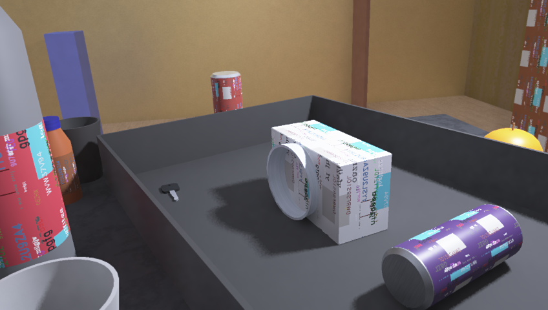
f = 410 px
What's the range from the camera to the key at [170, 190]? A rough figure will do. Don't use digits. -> Twenty-three inches
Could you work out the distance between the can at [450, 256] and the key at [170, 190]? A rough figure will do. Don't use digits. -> Fifteen inches
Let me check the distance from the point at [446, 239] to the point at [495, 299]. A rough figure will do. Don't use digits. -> Three inches
